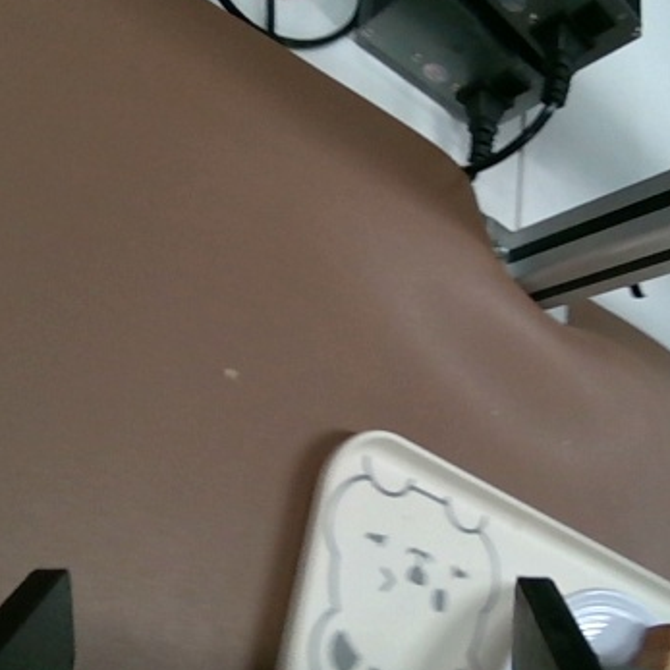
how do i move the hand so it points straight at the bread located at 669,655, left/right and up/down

right: 17.2 centimetres / down: 11.5 centimetres

